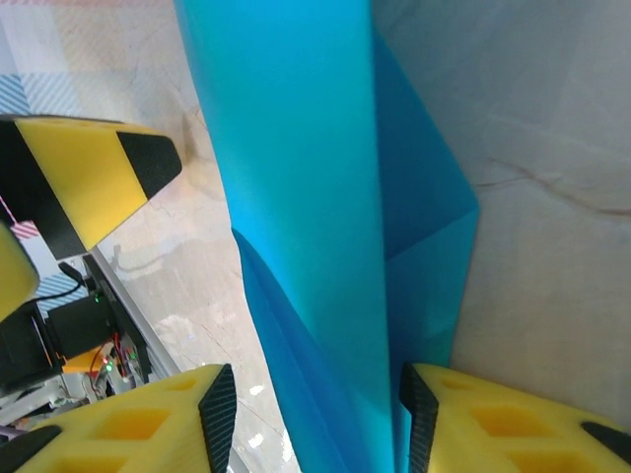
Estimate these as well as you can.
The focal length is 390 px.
Has point (x=421, y=416) got more than 4 cm of space between it and the camera? Return a boolean.
Answer:
true
Tell me which of point (x=336, y=289) and point (x=426, y=70) is more distant from the lens.
Answer:
point (x=336, y=289)
What's the depth to point (x=102, y=175)? [centimeters] A rough figure will do.
Answer:
15
How do point (x=424, y=394) and point (x=156, y=107) compare, which is closer to the camera?
Answer:
point (x=424, y=394)
What's the range from the camera to point (x=233, y=156)? [centimeters] A rough figure will do.
Answer:
13
